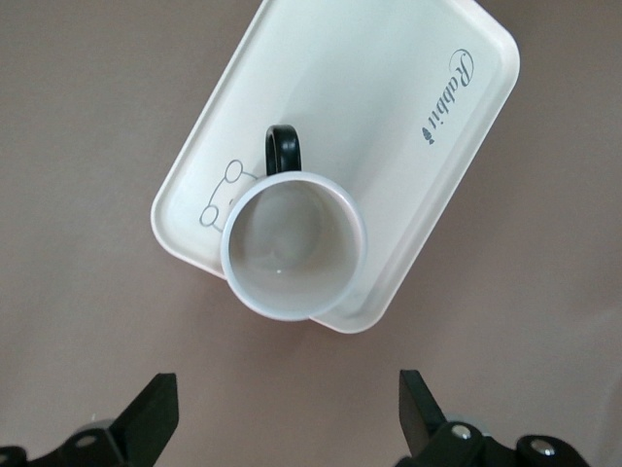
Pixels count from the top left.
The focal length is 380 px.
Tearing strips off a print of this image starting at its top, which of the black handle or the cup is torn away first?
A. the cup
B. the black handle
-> B
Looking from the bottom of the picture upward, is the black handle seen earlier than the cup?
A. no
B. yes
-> A
